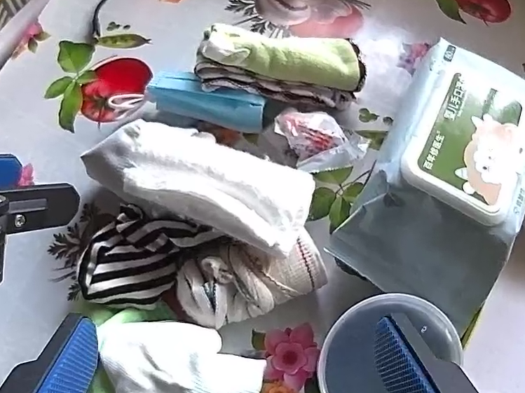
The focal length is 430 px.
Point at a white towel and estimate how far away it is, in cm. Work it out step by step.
Location: (180, 171)
Opposite edges: (183, 217), (212, 137)
Apparent span = sqrt((212 - 183)^2 + (217 - 137)^2) = 85 px
Real span: about 4.8 cm
Depth = focal length * real span / apparent span = 430 * 4.8 / 85 = 24.3 cm
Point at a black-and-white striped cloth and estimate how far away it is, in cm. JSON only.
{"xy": [129, 263], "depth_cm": 25.1}
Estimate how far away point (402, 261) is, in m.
0.223
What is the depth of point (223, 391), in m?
0.203
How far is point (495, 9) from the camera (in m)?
0.331
